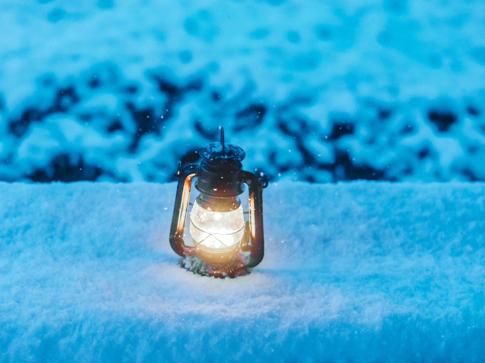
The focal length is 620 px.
Question: For a two-finger grasp, how wide is the oil lamp located at <218, 215>? Reply in plain English.
Answer: In reality, the oil lamp located at <218, 215> is 0.133 metres wide.

Question: Width across the lantern glass globe located at <217, 227>, please. Reply in plain English.
Answer: The lantern glass globe located at <217, 227> is roughly 0.082 metres across.

Question: bigger one? the oil lamp located at <218, 215> vs the lantern base located at <218, 268>
Reply in plain English.
Answer: If the oil lamp located at <218, 215> and the lantern base located at <218, 268> were placed side by side, the bigger would be the oil lamp.

